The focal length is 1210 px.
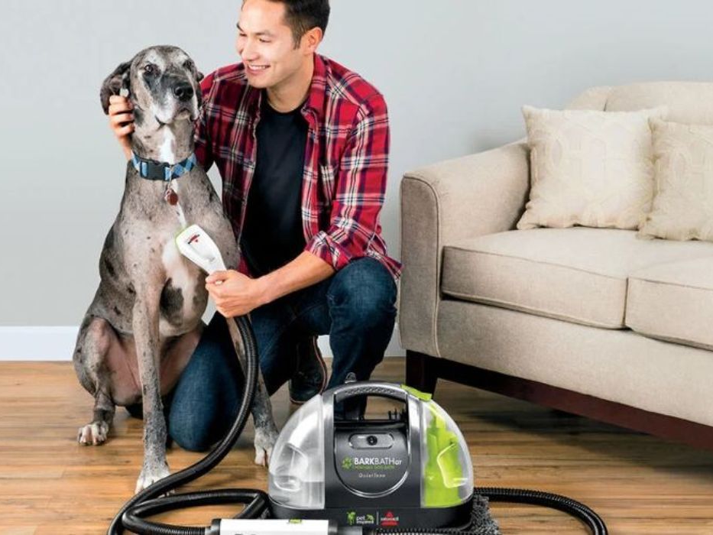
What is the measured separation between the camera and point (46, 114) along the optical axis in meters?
3.63

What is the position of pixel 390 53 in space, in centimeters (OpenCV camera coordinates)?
(11, -66, 372)

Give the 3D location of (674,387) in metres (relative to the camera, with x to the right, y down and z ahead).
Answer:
(0.67, 0.25, 2.56)

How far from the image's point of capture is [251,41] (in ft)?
8.26

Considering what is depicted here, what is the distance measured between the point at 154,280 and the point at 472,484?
84 cm

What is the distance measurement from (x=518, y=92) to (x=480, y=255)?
41.3 inches

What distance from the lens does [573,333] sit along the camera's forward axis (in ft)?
8.97

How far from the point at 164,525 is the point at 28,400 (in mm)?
1184

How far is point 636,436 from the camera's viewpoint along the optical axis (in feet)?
9.64

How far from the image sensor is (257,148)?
2.75 m

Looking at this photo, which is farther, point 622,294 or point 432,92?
point 432,92

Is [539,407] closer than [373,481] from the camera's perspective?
No

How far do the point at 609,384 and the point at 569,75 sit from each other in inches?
54.0

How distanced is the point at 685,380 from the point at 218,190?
5.46 ft

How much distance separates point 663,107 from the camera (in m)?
3.17

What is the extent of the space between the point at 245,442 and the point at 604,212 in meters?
1.06

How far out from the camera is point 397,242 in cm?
382

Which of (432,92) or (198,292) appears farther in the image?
(432,92)

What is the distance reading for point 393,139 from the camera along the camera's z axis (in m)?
3.78

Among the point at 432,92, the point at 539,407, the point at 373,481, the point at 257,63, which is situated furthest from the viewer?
the point at 432,92

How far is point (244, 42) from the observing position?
2.53 m

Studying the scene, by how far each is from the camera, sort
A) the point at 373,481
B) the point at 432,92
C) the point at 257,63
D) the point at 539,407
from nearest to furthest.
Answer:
the point at 373,481, the point at 257,63, the point at 539,407, the point at 432,92

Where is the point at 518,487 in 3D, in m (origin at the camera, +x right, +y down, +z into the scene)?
(0.34, 0.46, 2.54)
